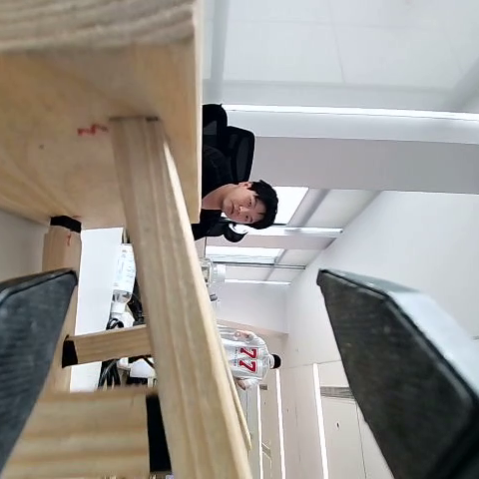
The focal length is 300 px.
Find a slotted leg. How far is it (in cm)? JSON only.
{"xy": [208, 448], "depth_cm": 6.2}
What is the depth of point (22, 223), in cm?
23.2
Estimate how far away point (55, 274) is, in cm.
9.0
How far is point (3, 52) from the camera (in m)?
0.07
